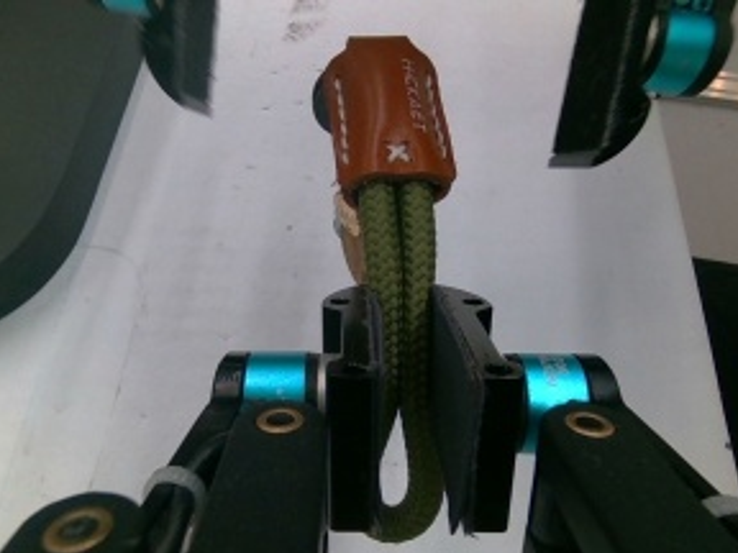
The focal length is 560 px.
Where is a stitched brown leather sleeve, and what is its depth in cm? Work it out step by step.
Location: (380, 83)
Endpoints: (332, 128), (440, 110)
Size in the image = sqrt((440 - 332)^2 + (128 - 110)^2) = 109 px
Real size: about 1.9 cm
Depth = focal length * real size / size in the image = 560 * 1.9 / 109 = 9.8 cm
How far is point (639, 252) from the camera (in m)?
0.274
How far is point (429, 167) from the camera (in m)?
0.091
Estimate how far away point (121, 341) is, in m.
0.253
